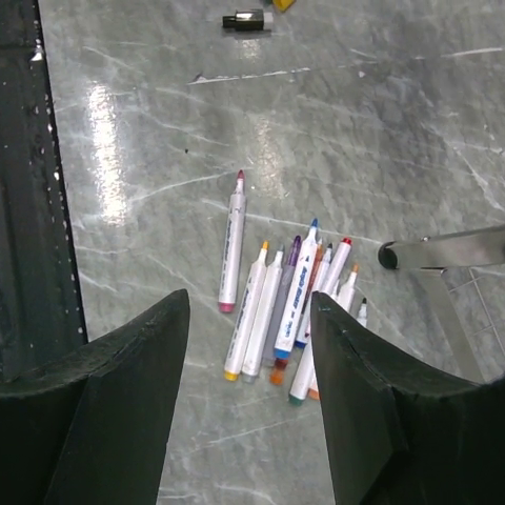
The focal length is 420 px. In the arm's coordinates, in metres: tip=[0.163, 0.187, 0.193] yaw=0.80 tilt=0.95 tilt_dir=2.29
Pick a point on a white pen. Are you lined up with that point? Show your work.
White pen: at (258, 270)
Spot straight below the gripper: (232, 289)
Gap right in the image ≈ 0.021 m
Gap up in the image ≈ 0.015 m
Image right, in the arm's axes = (cos(yaw), sin(yaw)) = (cos(0.80), sin(0.80)) = (0.697, 0.717)
Image up, in the arm's axes = (-sin(yaw), cos(yaw)) = (-0.717, 0.697)
Move = gap right × image right + gap up × image up = 0.021 × (0.697, 0.717) + 0.015 × (-0.717, 0.697) = (0.004, 0.026) m
New position = tip + move = (0.163, 0.187) + (0.004, 0.026) = (0.167, 0.213) m
Distance to move = √(0.004² + 0.026²) = 0.026 m
Lined up (within 0.02 m)? 0.026 ≥ 0.02, so no
